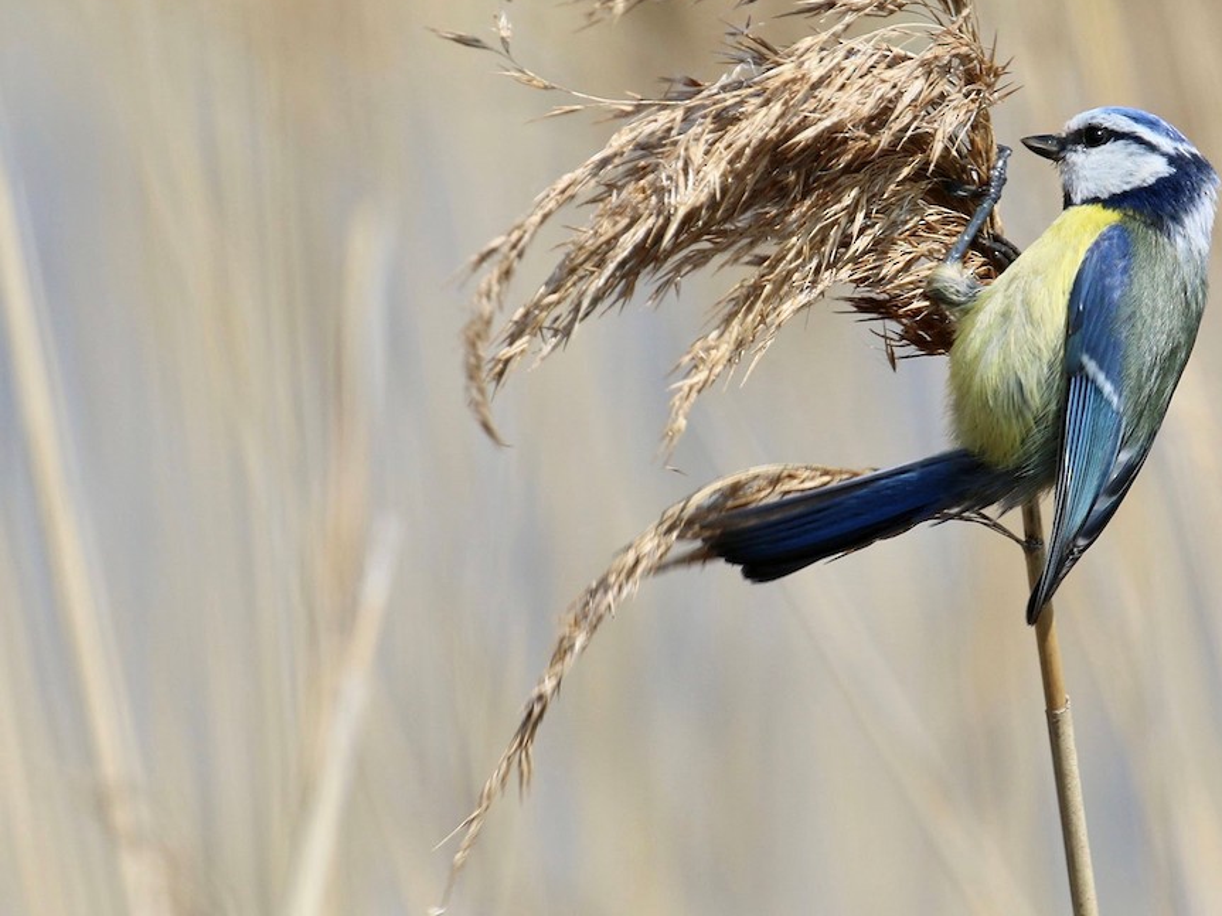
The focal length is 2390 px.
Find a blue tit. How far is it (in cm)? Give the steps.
Pixel: (1040, 361)
Edges: (771, 581), (1208, 163)
Size in pixels = √((1208 − 771)² + (581 − 163)²) = 605 px
Real size ≈ 9.8 cm
Depth = focal length × real size / size in pixels = 2390 × 9.8 / 605 = 38.7 cm
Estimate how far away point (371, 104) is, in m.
0.46
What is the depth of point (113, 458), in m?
0.46
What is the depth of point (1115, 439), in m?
0.38
